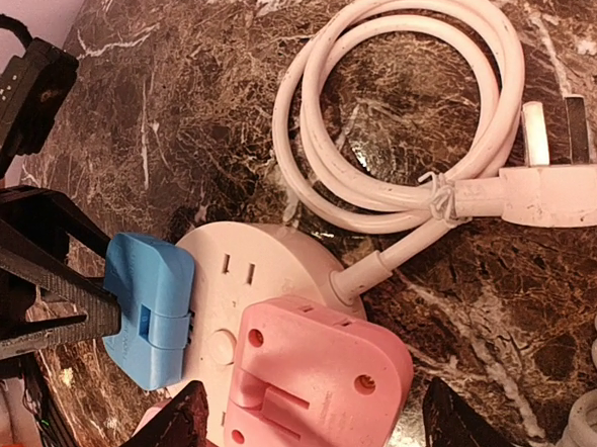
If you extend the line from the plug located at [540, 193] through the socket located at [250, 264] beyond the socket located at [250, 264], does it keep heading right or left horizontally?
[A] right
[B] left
[B] left
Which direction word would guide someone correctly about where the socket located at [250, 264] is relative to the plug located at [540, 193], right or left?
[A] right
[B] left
[B] left
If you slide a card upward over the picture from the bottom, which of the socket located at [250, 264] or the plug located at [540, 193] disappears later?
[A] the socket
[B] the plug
[B] the plug
